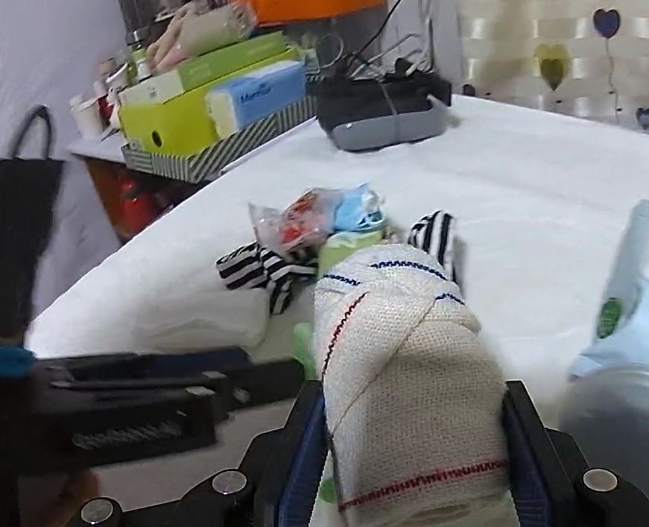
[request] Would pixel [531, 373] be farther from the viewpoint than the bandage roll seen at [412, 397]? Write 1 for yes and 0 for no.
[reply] 1
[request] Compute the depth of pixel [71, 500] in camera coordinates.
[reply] About 0.138 m.
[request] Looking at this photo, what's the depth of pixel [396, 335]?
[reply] About 0.106 m.
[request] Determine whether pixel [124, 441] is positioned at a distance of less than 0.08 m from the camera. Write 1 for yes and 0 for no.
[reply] 0
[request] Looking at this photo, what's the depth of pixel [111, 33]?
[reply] About 0.978 m.
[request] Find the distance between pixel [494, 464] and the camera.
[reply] About 0.089 m.
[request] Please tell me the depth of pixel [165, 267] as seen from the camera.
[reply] About 0.397 m.
